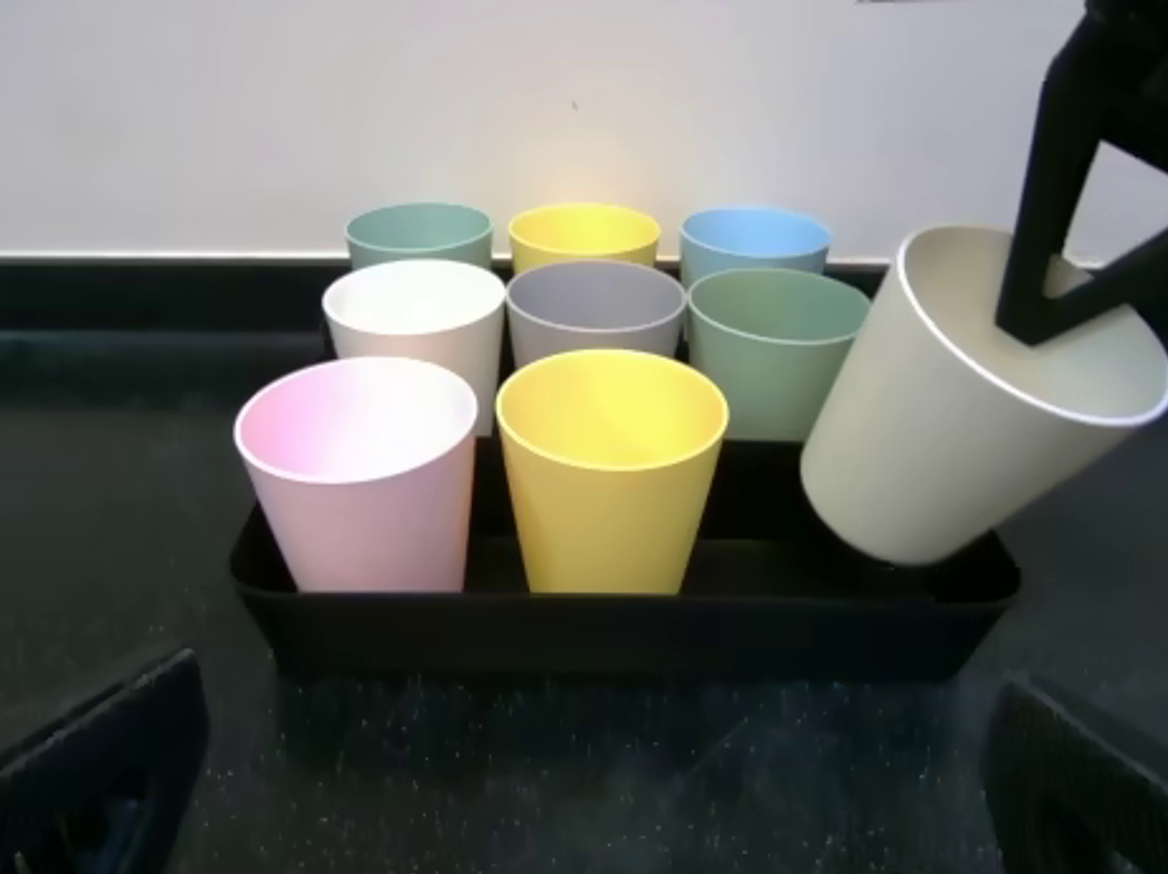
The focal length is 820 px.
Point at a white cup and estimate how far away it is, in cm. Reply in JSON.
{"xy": [966, 419], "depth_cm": 21.2}
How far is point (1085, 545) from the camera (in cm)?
34.5
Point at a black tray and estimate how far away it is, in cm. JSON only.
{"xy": [791, 609], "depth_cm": 26.1}
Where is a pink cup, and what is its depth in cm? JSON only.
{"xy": [353, 434], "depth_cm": 29.3}
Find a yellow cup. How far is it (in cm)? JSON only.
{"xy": [611, 416], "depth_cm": 30.3}
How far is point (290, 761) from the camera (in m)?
0.257
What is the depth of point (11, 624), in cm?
30.8
